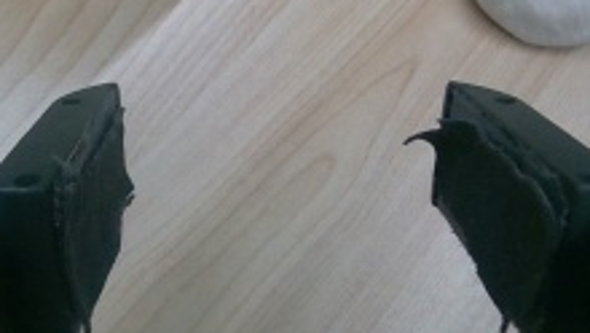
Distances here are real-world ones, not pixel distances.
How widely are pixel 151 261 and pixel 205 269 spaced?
0.055ft

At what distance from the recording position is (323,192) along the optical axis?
195mm

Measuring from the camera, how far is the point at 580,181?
78 mm

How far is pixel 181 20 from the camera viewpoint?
20.5 centimetres

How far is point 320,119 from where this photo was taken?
202 mm

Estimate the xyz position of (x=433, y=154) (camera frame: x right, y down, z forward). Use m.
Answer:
(0.046, -0.004, 0.204)

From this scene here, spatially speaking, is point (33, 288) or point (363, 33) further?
point (363, 33)

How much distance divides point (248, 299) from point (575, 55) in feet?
0.49

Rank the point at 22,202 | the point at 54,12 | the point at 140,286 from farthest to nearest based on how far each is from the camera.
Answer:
the point at 54,12, the point at 140,286, the point at 22,202

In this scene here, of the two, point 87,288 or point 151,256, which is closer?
point 87,288

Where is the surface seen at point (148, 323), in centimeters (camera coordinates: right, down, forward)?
(-4.4, 4.7, 17.5)

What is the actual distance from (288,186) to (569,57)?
0.12m

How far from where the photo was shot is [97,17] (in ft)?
0.66

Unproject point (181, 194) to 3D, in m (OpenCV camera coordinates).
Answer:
(-0.037, 0.009, 0.187)

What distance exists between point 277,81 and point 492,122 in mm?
115

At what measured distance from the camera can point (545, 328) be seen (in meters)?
0.09

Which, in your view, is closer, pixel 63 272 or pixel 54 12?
pixel 63 272

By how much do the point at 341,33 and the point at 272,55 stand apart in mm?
28

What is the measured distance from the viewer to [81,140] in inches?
3.34

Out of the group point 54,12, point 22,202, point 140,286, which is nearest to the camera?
point 22,202

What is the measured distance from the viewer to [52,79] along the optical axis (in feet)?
0.63

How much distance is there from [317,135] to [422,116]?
1.50 inches

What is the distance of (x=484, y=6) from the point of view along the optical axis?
0.22 m
